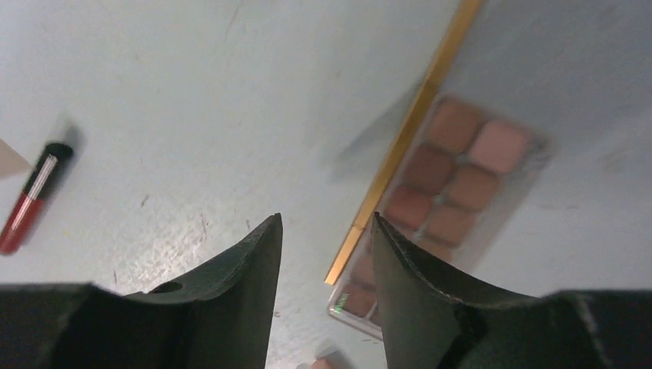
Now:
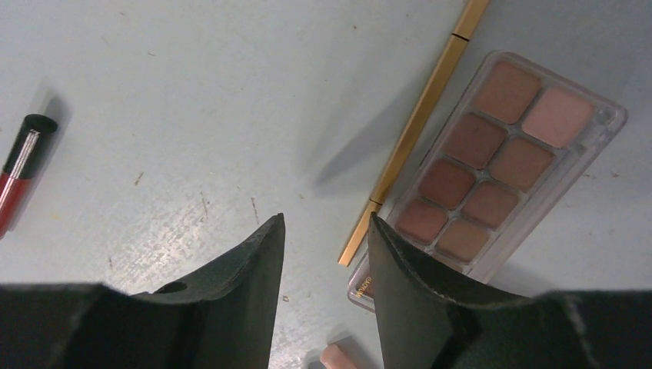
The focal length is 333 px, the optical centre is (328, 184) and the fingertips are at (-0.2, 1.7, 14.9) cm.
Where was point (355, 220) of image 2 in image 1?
[340, 242]
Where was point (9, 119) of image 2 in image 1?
[29, 146]
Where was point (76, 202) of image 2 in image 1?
[86, 221]
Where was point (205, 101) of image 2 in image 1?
[207, 133]
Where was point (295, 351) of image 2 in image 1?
[286, 365]
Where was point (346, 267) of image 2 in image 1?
[331, 286]
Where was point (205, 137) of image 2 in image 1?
[206, 164]
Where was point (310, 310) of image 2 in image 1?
[299, 326]
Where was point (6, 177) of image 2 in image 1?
[24, 197]
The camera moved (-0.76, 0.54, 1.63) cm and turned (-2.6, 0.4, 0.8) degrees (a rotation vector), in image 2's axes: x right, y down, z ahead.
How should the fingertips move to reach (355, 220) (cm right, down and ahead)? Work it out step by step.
Match in image 1: (340, 242)
Lens distortion: small
With the camera's turn undone = (340, 242) rotated by (2.6, -0.4, -0.8) degrees = (338, 226)
Disparity in x = 338 - 355 = -17 px
Pixels from centre = 338 - 328 = 10 px
Depth = (focal length * move right - pixels from centre * move ahead) / disparity = (333 * (-0.76) - 10 * 1.63) / (-17) = (-253.08 - 16.3) / (-17) = -269.38 / (-17) = 15.8 cm
Right of the camera = (x - centre x) * depth / focal length = (355 - 328) * 15.8 / 333 = 1.3 cm
Down from the camera = (y - centre y) * depth / focal length = (220 - 184) * 15.8 / 333 = 1.7 cm
From the fingertips = (right, down, depth) - fingertips = (1.3, 1.7, 15.8) - (-0.2, 1.7, 14.9) = (1.5, 0.0, 0.9) cm
Between the fingers? maybe
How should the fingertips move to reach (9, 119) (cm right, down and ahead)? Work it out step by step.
Match in image 1: (29, 146)
Lens distortion: small, but the parallax is too slight for a reliable depth
Depth by eye: about 17.6 cm
Right of the camera: about -17.1 cm
Down from the camera: about -3.5 cm
From the fingertips = (right, down, depth) - fingertips = (-17.1, -3.5, 17.6) - (-0.2, 1.7, 14.9) = (-16.9, -5.2, 2.7) cm
Between the fingers? no
